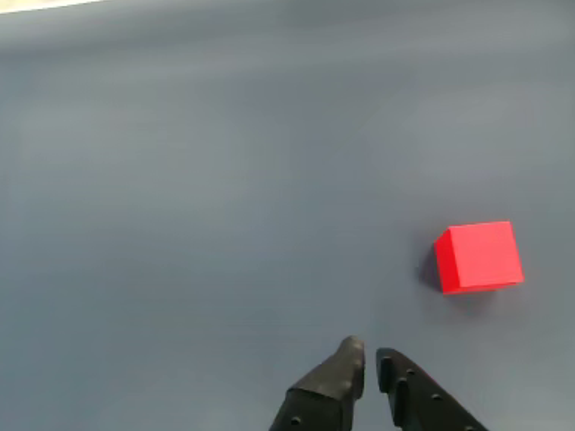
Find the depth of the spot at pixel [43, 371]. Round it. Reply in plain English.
Looks like 26 centimeters.
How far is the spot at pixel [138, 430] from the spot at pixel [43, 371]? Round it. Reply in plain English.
roughly 8 centimeters
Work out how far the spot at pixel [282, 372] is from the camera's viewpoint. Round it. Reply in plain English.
Somewhere near 24 centimeters.
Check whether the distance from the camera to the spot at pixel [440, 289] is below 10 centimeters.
no
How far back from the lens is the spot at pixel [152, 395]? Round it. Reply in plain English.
The depth is 25 centimeters.
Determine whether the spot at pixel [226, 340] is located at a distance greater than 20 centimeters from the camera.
yes
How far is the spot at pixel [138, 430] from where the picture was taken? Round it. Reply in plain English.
24 centimeters or so.
